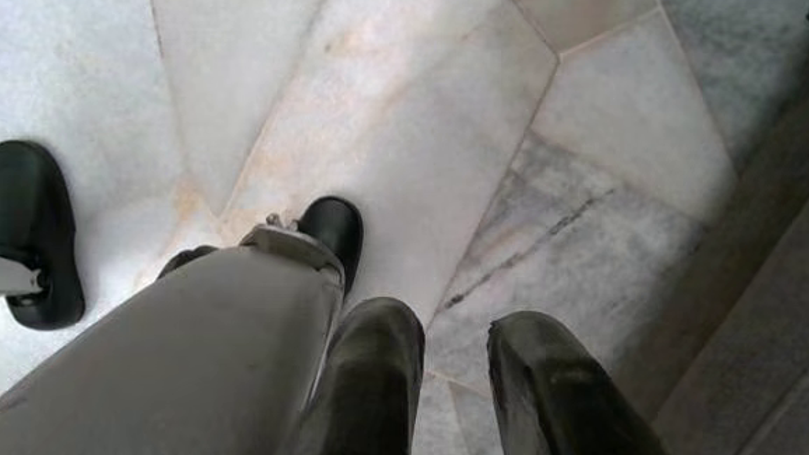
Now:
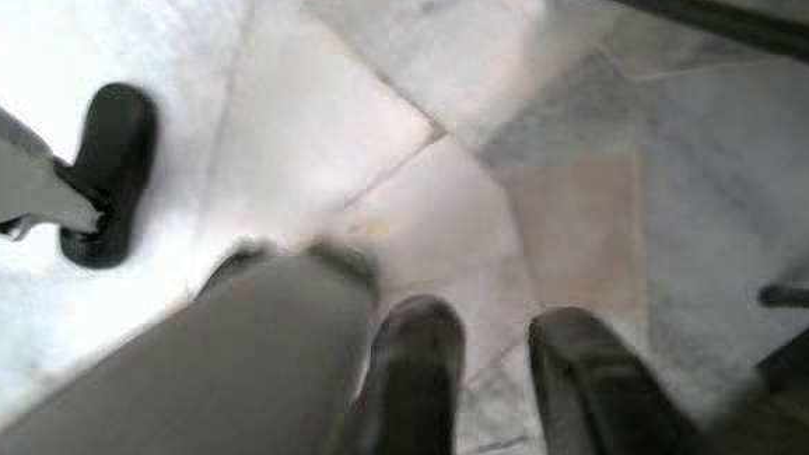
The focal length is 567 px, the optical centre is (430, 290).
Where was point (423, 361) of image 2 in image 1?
on the gripper
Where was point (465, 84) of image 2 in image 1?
out of view
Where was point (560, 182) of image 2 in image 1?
out of view
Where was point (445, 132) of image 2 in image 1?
out of view
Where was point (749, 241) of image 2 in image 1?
out of view
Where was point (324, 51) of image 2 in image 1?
out of view
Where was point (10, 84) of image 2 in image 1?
out of view
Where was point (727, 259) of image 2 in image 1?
out of view
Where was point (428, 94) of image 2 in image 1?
out of view
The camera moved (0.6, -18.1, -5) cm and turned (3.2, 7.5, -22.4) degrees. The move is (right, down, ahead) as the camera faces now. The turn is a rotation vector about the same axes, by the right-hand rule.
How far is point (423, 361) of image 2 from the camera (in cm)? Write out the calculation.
In image 1: it moves with the camera, so can't triangulate
Depth by eye ≈ 7.5 cm
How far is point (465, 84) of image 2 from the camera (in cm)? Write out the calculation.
In image 1: out of view, so can't triangulate
Depth by eye ≈ 60.8 cm
